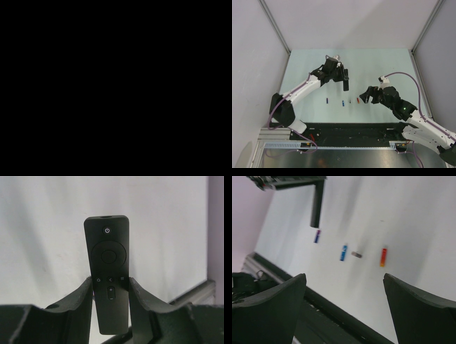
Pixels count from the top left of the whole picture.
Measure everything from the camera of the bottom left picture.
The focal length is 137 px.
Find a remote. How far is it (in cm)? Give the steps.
Location: (108, 253)
Endpoints: (91, 274), (128, 274)
Size in pixels = 128 − 91 = 37 px
Actual size ≈ 3.7 cm
Depth = focal length × actual size ÷ size in pixels = 137 × 3.7 ÷ 37 = 13.7 cm
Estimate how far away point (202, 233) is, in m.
0.552
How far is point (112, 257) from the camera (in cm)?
12.7
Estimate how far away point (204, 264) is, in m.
0.597
